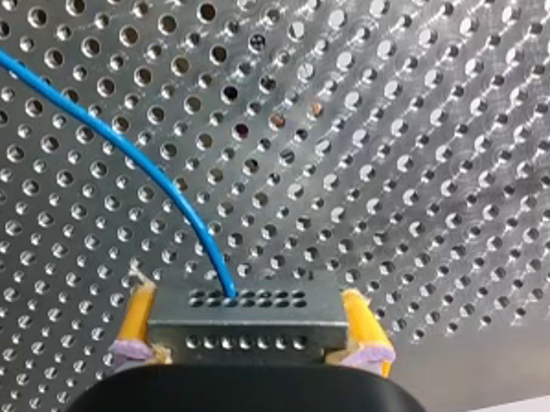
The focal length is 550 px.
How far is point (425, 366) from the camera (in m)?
0.348
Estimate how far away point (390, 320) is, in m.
0.335
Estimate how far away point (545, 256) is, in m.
0.315
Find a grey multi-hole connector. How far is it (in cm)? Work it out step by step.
Location: (273, 326)
Edge pixels: (149, 321), (346, 321)
Size in the image = 346 - 149 = 197 px
Actual size: about 3.9 cm
Distance from the camera = focal length * actual size / size in the image = 550 * 3.9 / 197 = 10.9 cm
